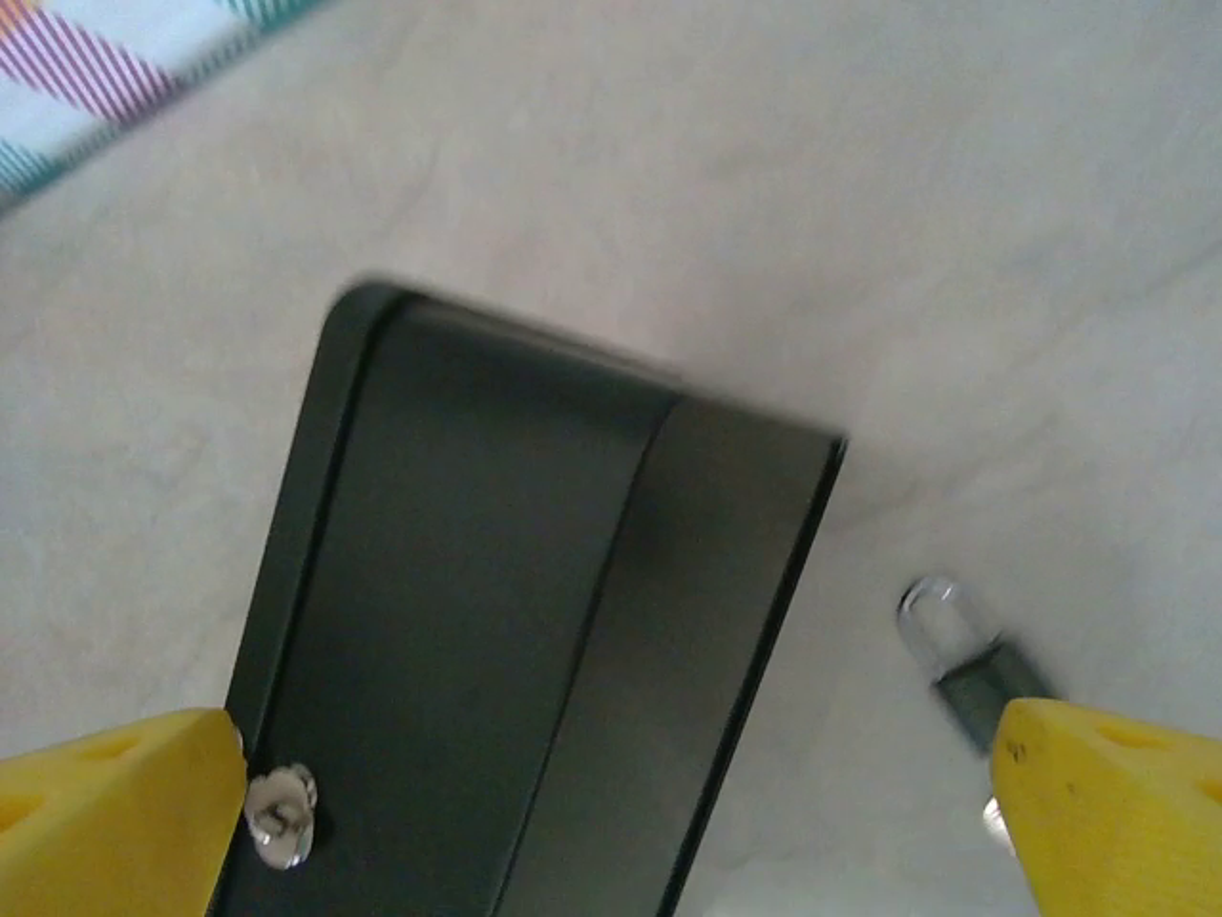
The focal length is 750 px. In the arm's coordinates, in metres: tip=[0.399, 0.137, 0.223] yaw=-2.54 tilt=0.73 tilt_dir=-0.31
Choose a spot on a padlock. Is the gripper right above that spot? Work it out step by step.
Padlock: at (970, 658)
Where the gripper would land: (886, 601)
Error right in the image ≈ 0.028 m
Error up in the image ≈ -0.018 m
Image right, in the arm's axes = (cos(yaw), sin(yaw)) = (cos(-2.54), sin(-2.54)) = (-0.824, -0.566)
Image up, in the arm's axes = (-sin(yaw), cos(yaw)) = (0.566, -0.824)
Move = error right × image right + error up × image up = 0.028 × (-0.824, -0.566) + (-0.018) × (0.566, -0.824) = (-0.033, -0.001) m
Goal = tip + move = (0.399, 0.137) + (-0.033, -0.001) = (0.366, 0.136) m
Length of the move = √((-0.033)² + (-0.001)²) = 0.033 m
Lined up (within 0.02 m)? 0.033 ≥ 0.02, so no
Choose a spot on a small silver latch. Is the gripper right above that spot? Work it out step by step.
Small silver latch: at (283, 816)
Where the gripper would land: (886, 601)
Error right in the image ≈ -0.103 m
Error up in the image ≈ -0.036 m
Image right, in the arm's axes = (cos(yaw), sin(yaw)) = (cos(-2.54), sin(-2.54)) = (-0.824, -0.566)
Image up, in the arm's axes = (-sin(yaw), cos(yaw)) = (0.566, -0.824)
Move = error right × image right + error up × image up = -0.103 × (-0.824, -0.566) + (-0.036) × (0.566, -0.824) = (0.064, 0.088) m
Goal = tip + move = (0.399, 0.137) + (0.064, 0.088) = (0.463, 0.225) m
Length of the move = √(0.064² + 0.088²) = 0.109 m
Lined up (within 0.02 m)? 0.109 ≥ 0.02, so no
